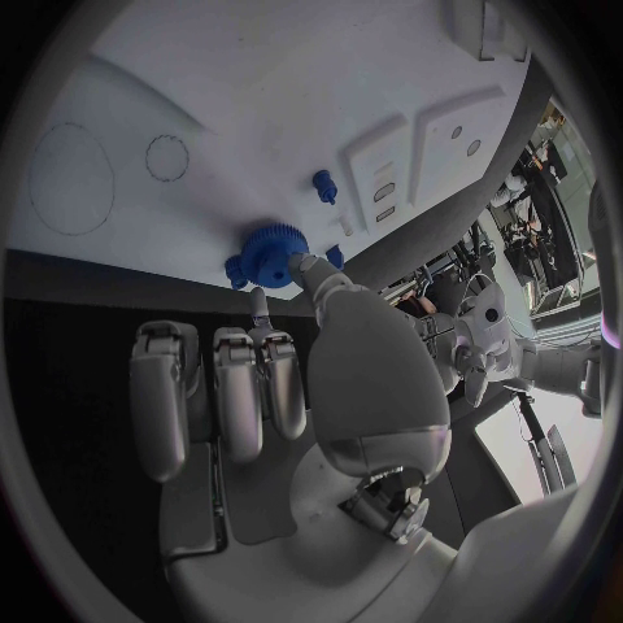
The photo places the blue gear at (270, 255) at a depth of 141 millimetres.
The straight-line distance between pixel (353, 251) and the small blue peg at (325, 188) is 148 millimetres.
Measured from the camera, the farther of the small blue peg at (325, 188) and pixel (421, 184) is pixel (421, 184).
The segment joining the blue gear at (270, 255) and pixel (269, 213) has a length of 28 millimetres.
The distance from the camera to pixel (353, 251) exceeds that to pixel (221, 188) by 156 millimetres.
